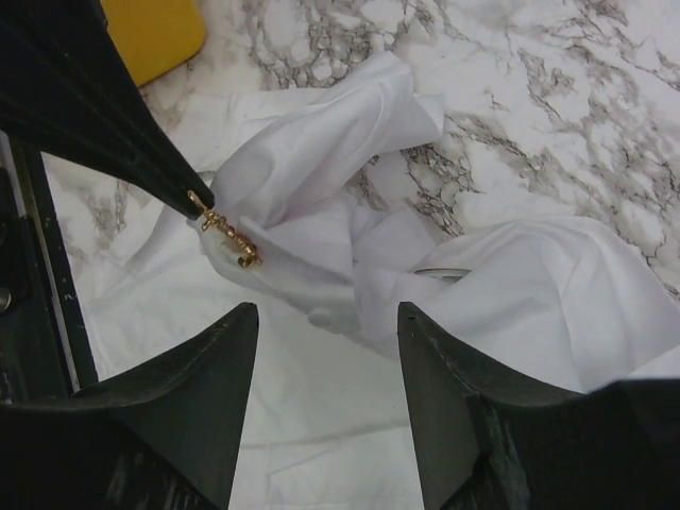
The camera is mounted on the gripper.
Operator: camera to the brooch at <230, 236> distance pls
Robot: 6.5 inches
Operator: Give me the depth of the garment at <320, 414>.
Robot: 14.1 inches
Operator: If you stretched a string from the garment at <320, 414> straight to the brooch at <230, 236>, how long would it be?
Robot: 9.5 inches
